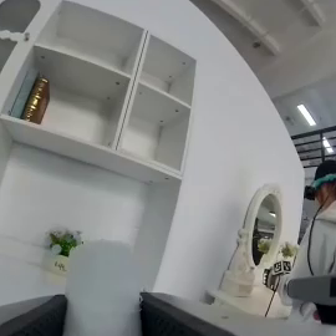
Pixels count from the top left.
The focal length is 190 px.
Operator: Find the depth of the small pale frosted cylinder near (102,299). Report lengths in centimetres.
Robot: About 7.5 centimetres
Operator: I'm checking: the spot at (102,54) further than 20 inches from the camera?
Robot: Yes
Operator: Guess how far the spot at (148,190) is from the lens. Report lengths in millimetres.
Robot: About 954 millimetres
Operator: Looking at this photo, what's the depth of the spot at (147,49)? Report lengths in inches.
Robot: About 36.3 inches
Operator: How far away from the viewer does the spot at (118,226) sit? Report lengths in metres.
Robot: About 0.838 metres
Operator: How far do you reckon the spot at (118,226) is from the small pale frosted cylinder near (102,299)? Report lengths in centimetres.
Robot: About 81.5 centimetres
